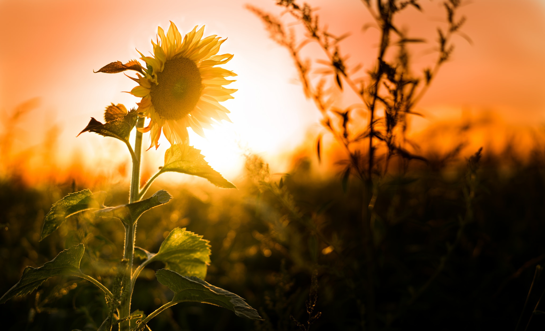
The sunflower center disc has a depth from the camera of 57 cm.
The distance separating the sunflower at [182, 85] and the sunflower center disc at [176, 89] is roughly 1 cm.
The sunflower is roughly 16 cm across.
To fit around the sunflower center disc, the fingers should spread 8 cm.
